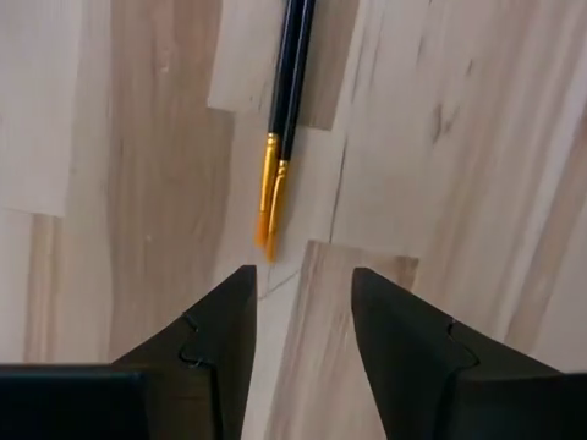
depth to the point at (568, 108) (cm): 14.8
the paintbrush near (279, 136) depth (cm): 13.7
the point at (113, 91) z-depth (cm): 13.0
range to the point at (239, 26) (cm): 13.0
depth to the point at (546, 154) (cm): 15.1
